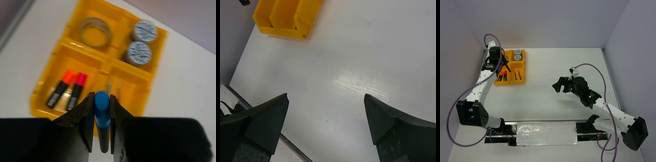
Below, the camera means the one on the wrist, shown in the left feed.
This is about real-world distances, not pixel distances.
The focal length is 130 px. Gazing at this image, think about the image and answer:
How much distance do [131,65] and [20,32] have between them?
303mm

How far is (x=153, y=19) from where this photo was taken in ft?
1.442

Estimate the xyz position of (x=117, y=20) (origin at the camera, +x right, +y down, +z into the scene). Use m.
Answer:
(0.028, -0.187, 0.399)

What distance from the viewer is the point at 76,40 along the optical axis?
0.365m

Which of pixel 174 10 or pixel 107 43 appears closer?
pixel 107 43

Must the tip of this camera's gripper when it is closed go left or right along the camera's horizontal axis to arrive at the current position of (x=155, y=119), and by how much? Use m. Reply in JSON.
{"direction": "right", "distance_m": 0.018}

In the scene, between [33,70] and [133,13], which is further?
[133,13]

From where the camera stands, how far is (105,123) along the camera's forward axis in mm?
123

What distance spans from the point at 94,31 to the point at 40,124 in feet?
1.274

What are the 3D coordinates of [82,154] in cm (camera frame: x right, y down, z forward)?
(-1.5, 4.2, 7.6)

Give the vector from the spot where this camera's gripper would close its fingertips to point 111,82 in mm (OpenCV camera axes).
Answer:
(16, -17, 229)

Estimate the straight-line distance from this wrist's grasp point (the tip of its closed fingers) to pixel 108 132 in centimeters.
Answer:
3.8

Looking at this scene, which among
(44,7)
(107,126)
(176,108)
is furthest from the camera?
(176,108)

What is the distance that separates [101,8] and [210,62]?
1.393 ft

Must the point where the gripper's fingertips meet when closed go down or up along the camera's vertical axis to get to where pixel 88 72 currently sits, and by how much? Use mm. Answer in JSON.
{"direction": "up", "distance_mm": 44}

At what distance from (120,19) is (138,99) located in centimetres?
20.6

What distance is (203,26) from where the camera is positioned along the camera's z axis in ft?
1.274

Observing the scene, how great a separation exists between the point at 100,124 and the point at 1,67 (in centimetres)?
33.5

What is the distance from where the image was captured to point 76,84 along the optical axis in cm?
34.1

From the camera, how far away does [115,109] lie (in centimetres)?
9.7

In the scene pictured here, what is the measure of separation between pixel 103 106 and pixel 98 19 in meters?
0.301

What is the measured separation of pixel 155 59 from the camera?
1.105 ft

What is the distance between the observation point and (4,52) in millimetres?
331

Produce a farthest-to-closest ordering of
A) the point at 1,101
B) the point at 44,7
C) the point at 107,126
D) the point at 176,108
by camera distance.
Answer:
the point at 176,108, the point at 44,7, the point at 1,101, the point at 107,126

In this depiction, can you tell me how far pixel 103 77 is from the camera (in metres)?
0.298

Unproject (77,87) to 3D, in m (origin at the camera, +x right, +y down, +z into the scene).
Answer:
(-0.078, 0.014, 0.339)

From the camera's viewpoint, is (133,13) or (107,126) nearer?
(107,126)
